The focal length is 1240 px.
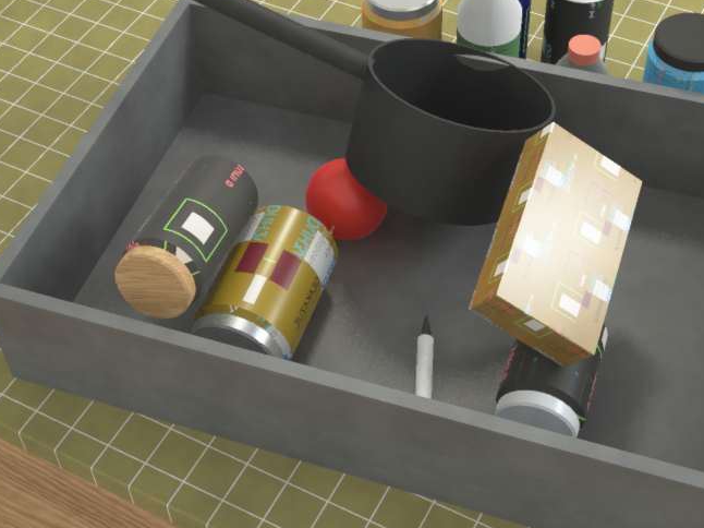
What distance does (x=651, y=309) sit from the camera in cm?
110.1

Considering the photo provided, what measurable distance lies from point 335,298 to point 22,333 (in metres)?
0.28

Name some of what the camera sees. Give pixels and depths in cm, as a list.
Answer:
- pot (409, 138): 103.2 cm
- can (577, 8): 120.8 cm
- jar (268, 283): 102.5 cm

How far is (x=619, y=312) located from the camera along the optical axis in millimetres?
1100

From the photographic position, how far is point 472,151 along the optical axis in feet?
3.36

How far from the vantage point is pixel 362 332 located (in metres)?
1.10

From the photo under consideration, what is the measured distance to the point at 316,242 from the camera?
1068mm

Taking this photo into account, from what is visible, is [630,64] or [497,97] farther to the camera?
[630,64]

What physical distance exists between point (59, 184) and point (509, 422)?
44.2 cm

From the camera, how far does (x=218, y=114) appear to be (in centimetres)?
128.7

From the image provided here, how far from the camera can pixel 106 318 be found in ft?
3.17

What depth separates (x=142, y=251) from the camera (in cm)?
96.4

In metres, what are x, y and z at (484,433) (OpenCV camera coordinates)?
(0.095, 0.122, 0.895)

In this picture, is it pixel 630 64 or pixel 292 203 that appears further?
pixel 630 64

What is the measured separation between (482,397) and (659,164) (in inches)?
11.84

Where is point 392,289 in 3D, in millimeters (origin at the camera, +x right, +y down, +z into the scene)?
(37, 23, 1126)

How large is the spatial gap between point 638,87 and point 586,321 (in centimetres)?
27.1

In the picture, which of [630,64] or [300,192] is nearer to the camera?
[300,192]
